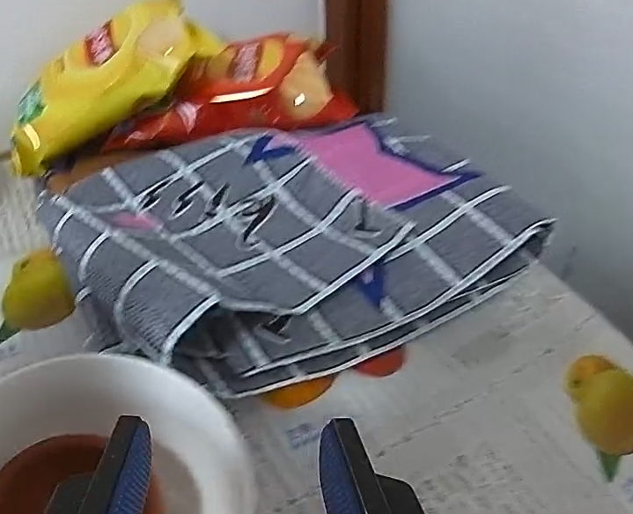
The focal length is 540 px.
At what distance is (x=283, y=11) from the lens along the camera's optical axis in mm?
562

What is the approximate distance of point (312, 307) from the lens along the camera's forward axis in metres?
0.279

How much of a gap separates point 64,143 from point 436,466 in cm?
34.5

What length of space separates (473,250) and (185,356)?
0.546 feet

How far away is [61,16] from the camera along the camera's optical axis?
429 millimetres

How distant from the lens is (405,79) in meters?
0.584

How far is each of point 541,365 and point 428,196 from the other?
0.412 ft

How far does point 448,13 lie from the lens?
1.612ft

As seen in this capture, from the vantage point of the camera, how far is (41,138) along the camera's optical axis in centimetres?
37.0

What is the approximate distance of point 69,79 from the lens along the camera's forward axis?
377 millimetres

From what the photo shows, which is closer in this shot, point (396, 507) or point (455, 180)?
point (396, 507)

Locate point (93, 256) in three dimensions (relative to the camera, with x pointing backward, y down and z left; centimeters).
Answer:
(-25.1, -0.1, 10.9)

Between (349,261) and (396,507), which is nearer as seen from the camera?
(396,507)

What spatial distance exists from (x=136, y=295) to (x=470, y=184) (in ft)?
0.720

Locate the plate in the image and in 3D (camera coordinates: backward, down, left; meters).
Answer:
[216,488], at (-0.181, 0.084, 0.035)

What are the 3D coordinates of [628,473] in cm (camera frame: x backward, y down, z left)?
(-22.7, 10.4, -16.3)

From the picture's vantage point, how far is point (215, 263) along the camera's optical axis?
0.922 ft
